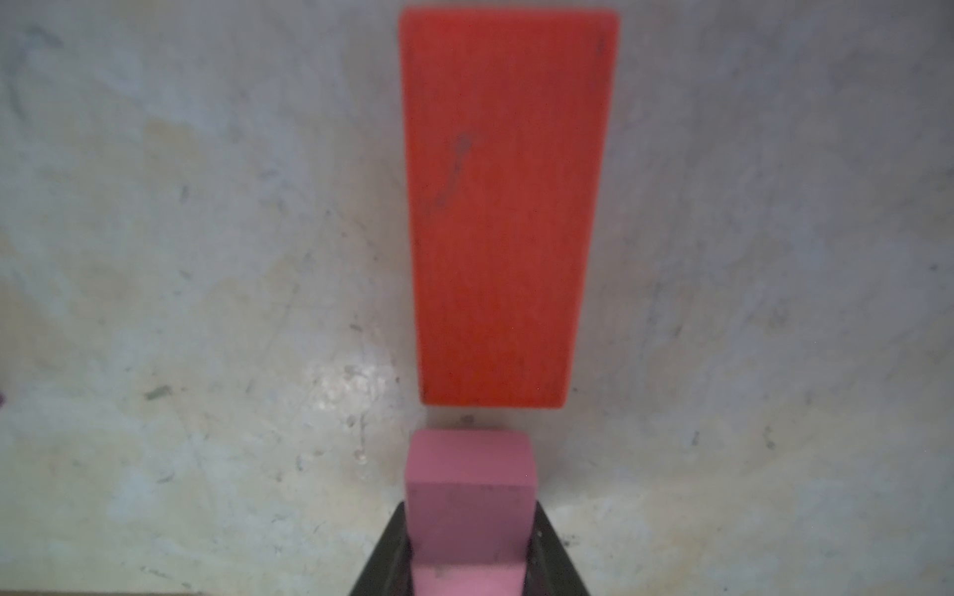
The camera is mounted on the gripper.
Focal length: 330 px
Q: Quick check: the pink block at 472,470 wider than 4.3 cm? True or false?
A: false
